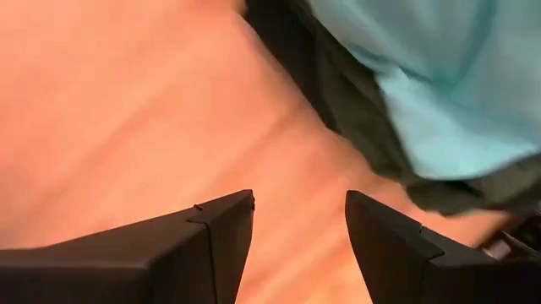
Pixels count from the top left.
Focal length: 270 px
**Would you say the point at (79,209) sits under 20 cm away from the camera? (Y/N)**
N

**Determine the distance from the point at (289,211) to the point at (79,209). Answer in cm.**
20.4 cm

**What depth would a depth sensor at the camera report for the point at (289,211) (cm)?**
28.7 cm

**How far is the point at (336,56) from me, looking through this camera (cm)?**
24.2 cm

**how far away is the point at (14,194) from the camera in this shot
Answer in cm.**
24.6 cm

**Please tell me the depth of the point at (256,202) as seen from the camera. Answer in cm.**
27.9 cm

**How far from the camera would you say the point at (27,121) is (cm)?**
23.3 cm

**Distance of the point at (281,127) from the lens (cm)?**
26.4 cm

